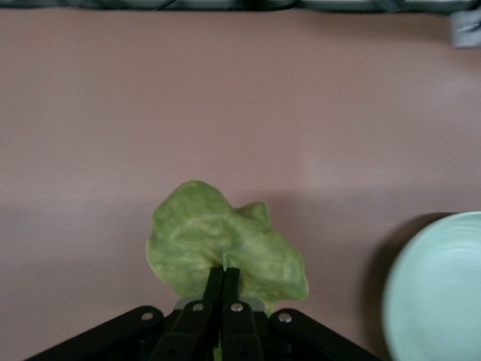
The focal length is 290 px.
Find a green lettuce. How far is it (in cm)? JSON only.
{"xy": [201, 233], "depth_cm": 15.9}
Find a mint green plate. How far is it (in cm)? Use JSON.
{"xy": [431, 302], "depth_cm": 30.2}
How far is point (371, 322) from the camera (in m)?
0.30
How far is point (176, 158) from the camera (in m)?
0.31
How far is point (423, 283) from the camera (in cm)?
30.3
